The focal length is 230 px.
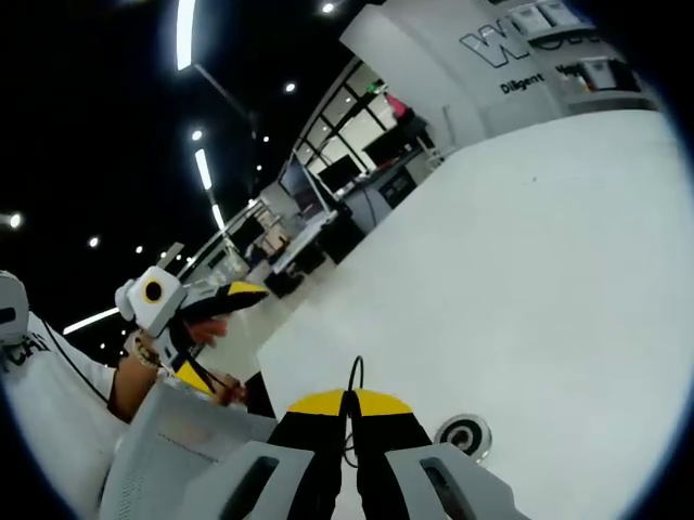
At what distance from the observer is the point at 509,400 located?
12.5cm

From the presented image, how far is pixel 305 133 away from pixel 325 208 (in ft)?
13.487

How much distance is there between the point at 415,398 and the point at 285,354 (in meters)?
0.310

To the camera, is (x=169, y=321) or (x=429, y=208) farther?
(x=429, y=208)

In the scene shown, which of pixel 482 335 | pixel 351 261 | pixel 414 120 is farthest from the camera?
pixel 414 120

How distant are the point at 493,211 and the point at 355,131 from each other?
3.762m

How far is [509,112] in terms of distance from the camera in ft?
2.159

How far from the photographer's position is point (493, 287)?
224 millimetres

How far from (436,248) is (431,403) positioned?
27.2cm

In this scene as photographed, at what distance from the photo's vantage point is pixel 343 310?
420 millimetres

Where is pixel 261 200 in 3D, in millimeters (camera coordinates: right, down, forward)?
(-1992, -1691, 4732)

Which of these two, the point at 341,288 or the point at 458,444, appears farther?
the point at 341,288

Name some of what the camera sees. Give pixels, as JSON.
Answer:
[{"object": "rubber ring", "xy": [354, 374]}]

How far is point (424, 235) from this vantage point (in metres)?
0.443

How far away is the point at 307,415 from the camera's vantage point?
0.238ft

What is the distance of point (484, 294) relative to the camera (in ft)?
0.751

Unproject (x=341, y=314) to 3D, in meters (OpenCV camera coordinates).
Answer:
(-0.016, 0.072, 0.416)

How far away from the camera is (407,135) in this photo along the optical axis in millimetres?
2003
